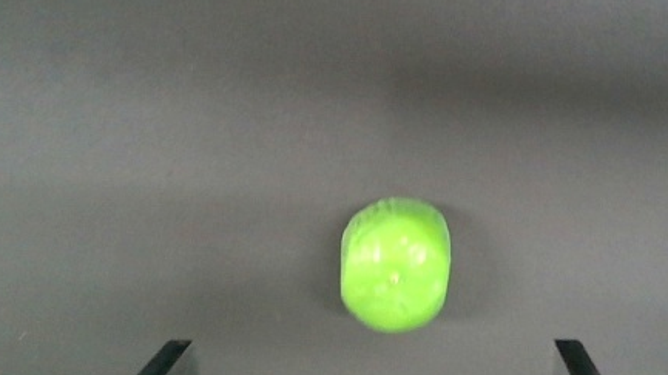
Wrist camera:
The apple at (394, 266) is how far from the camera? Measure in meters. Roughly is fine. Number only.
0.32
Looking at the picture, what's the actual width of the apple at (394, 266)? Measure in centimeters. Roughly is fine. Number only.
6
